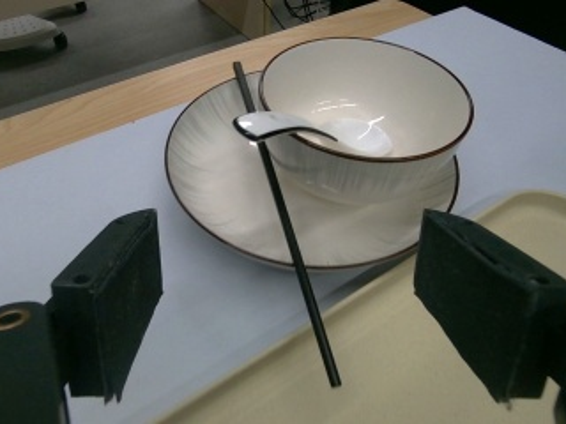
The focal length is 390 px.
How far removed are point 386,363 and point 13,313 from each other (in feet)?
0.557

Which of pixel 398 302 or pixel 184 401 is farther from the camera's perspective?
pixel 398 302

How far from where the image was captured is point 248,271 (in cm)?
22.0

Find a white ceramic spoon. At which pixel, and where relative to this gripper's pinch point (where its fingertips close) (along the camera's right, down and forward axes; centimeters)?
(289, 129), offset (0.3, -4.5, 6.1)

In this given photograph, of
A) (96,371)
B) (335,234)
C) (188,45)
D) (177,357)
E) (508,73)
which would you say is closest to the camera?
(96,371)

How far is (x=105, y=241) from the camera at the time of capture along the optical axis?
0.079 meters

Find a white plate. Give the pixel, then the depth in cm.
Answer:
[209, 166], 25.6 cm

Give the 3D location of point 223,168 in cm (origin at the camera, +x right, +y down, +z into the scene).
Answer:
(-4.1, -3.0, 25.9)

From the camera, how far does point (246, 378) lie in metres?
0.175

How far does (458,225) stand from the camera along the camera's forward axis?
9.2 cm

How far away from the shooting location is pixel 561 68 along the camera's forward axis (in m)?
0.377

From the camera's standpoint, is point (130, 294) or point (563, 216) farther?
point (563, 216)

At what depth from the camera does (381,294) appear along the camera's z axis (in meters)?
0.209

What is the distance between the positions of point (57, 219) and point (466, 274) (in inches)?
9.31

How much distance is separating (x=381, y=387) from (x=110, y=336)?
0.149 meters

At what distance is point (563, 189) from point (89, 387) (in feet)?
1.016

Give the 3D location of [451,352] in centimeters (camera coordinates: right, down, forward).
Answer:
(8.2, 6.9, 19.6)

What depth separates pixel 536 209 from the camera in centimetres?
25.7

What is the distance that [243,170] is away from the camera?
0.261 meters
